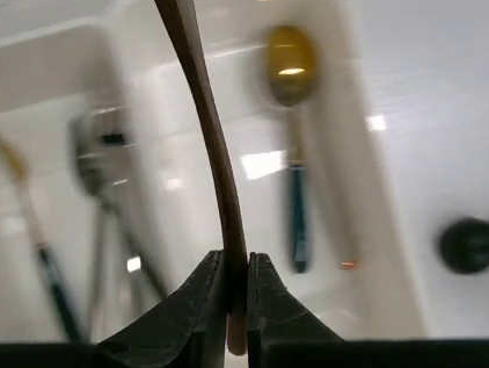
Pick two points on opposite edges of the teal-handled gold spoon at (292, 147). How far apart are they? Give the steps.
Physical span ~ 17.1 cm
Edges: (292, 27), (292, 257)
Span in pixels = 257 - 27 = 230 px
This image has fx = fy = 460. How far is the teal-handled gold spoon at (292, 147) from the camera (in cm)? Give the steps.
Depth = focal length * physical span / span in pixels = 460 * 17.1 / 230 = 34.2 cm
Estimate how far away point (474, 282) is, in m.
0.376
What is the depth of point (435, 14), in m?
0.372
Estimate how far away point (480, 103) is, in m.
0.375
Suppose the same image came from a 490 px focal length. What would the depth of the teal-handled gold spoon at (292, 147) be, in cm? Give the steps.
Depth = focal length * physical span / span in pixels = 490 * 17.1 / 230 = 36.4 cm
